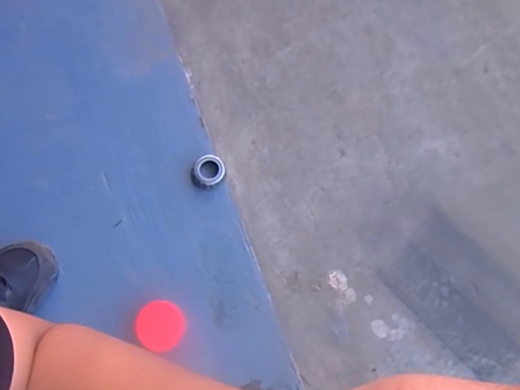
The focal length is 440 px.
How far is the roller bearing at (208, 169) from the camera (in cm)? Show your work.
Opposite edges: (208, 153), (208, 190)
Real size: about 5.8 cm
Apparent size = 190 - 153 = 37 px
Depth = focal length * real size / apparent size = 440 * 5.8 / 37 = 69.0 cm
